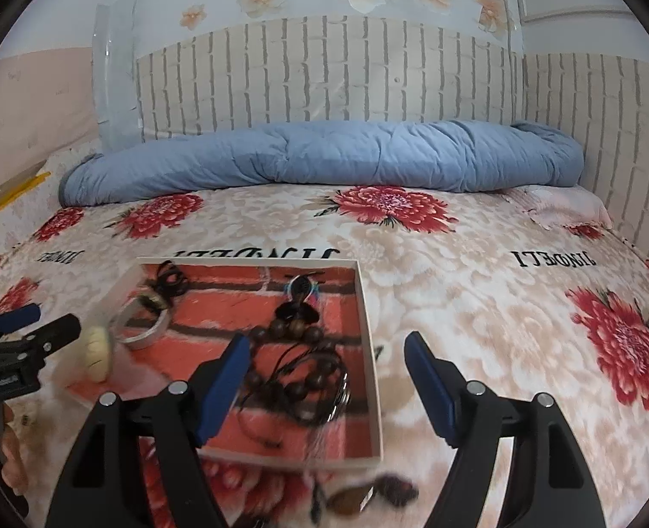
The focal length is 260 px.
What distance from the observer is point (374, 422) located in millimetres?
166

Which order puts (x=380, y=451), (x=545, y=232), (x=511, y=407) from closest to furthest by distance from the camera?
(x=511, y=407) < (x=380, y=451) < (x=545, y=232)

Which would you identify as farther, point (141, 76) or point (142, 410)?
point (141, 76)

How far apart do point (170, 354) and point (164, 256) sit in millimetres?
228

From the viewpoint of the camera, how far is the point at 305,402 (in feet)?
0.66

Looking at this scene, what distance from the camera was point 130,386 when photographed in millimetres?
179

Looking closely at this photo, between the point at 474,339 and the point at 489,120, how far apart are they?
3.740ft

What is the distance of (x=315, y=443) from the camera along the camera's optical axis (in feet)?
0.56

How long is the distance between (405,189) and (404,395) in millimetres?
557

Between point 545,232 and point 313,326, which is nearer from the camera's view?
point 313,326

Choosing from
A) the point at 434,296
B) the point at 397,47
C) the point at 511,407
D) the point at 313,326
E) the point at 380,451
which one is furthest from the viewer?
the point at 397,47

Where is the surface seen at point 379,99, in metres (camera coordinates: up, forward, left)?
(0.662, 0.899, -0.222)

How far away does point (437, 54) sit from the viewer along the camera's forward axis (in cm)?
75.7

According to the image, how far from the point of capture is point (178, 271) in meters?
0.29

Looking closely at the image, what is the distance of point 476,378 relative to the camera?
203 mm

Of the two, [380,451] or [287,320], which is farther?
[287,320]

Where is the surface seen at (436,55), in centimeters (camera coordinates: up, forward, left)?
(86.0, 75.9, -45.9)

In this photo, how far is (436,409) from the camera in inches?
2.86

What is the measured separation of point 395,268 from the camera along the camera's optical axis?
0.35m

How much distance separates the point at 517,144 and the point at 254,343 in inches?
32.32

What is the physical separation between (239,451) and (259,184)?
65.7 centimetres

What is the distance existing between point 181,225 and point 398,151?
0.56 m

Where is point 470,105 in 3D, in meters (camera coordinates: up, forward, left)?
(0.690, 0.869, -0.638)
